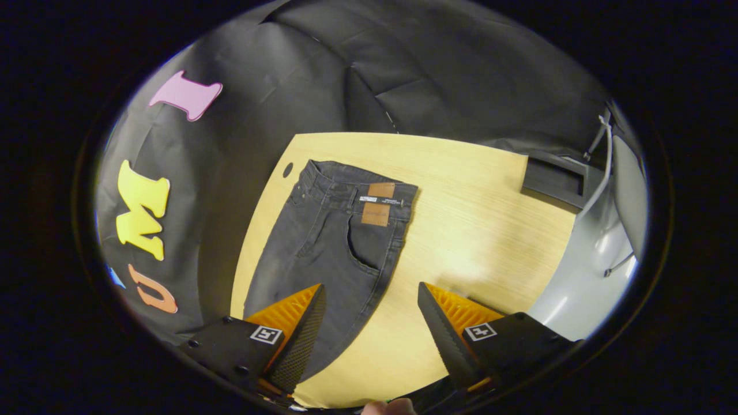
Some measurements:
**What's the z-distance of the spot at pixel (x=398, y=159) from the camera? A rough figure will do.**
28 centimeters

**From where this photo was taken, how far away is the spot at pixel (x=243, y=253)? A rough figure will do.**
58 centimeters

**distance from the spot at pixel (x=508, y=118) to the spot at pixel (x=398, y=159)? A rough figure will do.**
78 centimeters

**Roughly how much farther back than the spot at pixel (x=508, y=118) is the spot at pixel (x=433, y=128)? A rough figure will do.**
25 centimeters

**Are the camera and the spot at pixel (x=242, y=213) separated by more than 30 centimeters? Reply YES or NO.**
YES

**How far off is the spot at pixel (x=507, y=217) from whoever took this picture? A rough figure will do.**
17 centimeters

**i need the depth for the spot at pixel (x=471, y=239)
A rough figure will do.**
19 centimeters

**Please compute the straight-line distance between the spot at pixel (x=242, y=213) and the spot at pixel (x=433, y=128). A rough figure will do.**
98 centimeters

